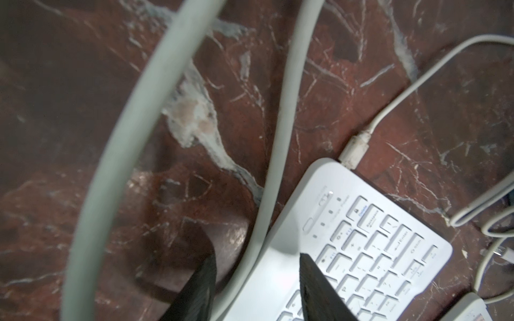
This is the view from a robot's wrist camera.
**Question:** From the wrist camera's point of view, how high or low is the small connector located at (356, 148) relative to the gripper's aim? Report lengths in centimeters.
**Answer:** 5.0 centimetres up in the wrist view.

**Question:** What's the along-axis gap between the gripper tips and the white power strip located at (468, 305)? Report lengths in centimeters.
**Answer:** That'd be 3.0 centimetres.

**Question:** Tell me if the white power strip located at (468, 305) is further right than the fingers. True or false?
**Answer:** True.

**Question:** Measure the sideways offset of the small connector located at (356, 148) from the jaws. Report lengths in centimeters.
**Answer:** That's 5.2 centimetres to the right.

